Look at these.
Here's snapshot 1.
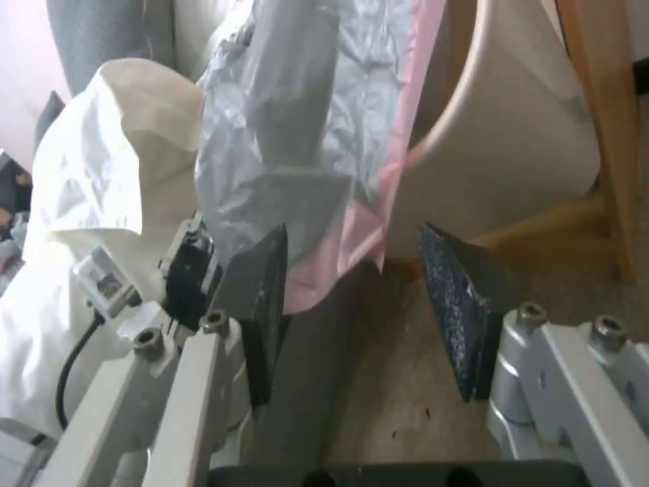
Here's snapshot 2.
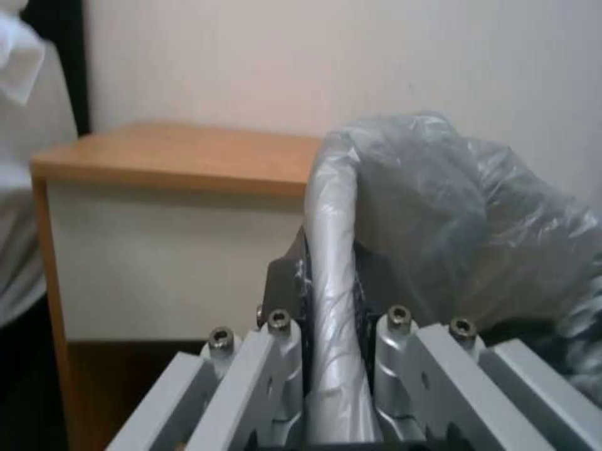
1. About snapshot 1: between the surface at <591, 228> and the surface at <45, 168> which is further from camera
the surface at <591, 228>
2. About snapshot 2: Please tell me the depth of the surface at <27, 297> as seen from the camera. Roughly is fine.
37 cm
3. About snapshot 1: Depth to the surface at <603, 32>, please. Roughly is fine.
41 cm
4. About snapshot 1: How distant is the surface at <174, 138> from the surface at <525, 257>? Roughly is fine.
58 cm
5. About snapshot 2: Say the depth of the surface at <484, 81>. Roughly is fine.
70 cm
